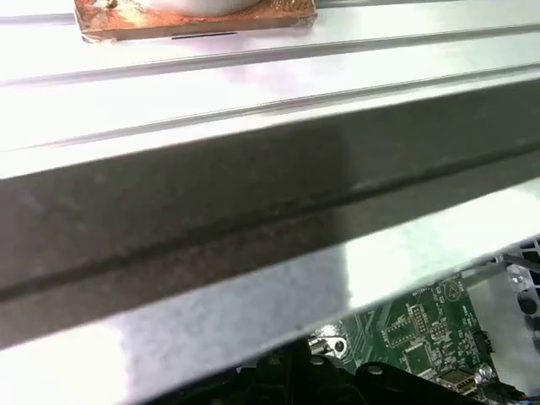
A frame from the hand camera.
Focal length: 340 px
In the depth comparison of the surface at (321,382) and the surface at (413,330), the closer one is the surface at (321,382).
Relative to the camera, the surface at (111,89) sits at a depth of 20 cm.
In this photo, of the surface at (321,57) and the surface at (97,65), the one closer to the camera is the surface at (97,65).
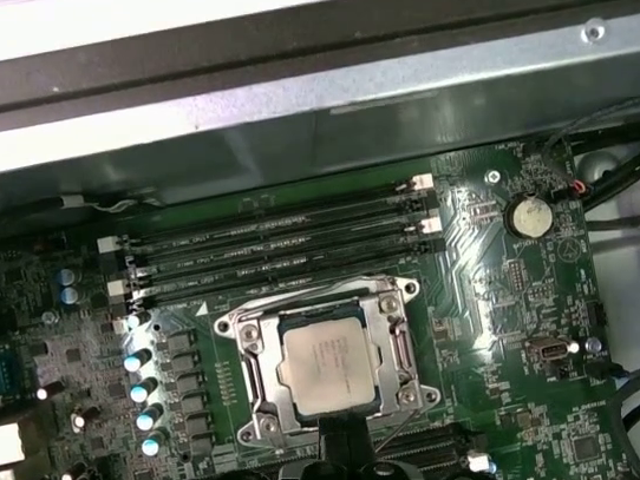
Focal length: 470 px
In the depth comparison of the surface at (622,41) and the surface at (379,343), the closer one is the surface at (622,41).
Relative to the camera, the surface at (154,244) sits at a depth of 23 cm.
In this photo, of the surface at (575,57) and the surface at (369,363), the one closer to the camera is the surface at (575,57).
